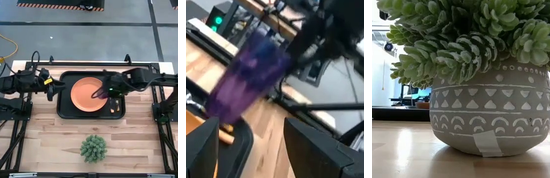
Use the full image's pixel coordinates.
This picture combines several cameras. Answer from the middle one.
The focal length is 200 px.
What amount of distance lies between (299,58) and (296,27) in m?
1.522

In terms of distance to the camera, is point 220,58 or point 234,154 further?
point 220,58

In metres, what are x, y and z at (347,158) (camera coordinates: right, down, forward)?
(0.022, 0.022, 0.069)

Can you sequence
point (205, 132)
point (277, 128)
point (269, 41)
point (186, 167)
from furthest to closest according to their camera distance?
point (277, 128), point (269, 41), point (205, 132), point (186, 167)

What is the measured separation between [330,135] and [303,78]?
1.389 metres

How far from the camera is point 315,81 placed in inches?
88.60

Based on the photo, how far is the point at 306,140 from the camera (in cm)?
8.4

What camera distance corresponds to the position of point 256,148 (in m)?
0.548

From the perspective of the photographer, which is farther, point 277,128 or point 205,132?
point 277,128

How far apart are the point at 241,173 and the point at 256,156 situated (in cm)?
9.1

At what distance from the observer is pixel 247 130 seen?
541mm

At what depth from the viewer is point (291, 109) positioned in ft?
2.534

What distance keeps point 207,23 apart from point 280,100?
192.3cm

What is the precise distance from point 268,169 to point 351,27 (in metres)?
0.390

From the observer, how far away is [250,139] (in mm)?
521

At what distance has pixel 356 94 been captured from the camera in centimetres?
443.5

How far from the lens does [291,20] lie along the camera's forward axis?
178.4 centimetres

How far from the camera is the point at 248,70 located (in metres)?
0.305

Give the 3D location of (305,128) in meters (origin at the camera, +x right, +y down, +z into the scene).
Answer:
(0.013, 0.018, 0.094)

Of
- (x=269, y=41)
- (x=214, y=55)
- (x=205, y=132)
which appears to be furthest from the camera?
(x=214, y=55)

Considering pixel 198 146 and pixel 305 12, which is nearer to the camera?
pixel 198 146

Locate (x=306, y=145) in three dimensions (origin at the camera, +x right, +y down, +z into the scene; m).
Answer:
(0.012, 0.022, 0.084)
